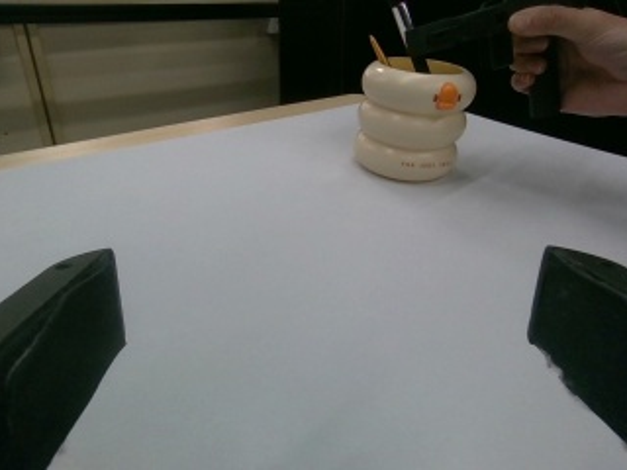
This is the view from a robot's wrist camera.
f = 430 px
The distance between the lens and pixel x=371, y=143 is 411 millimeters.
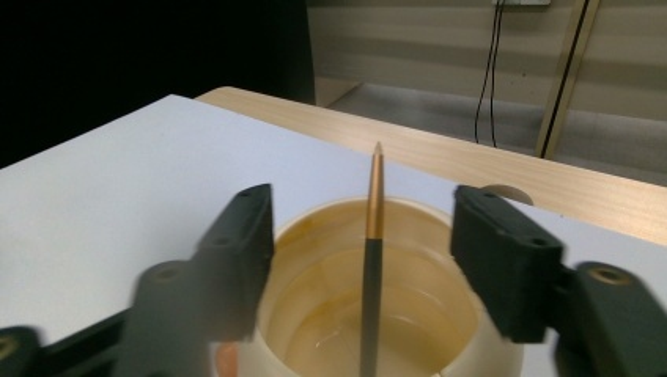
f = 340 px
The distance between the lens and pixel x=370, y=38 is 1478 millimeters.
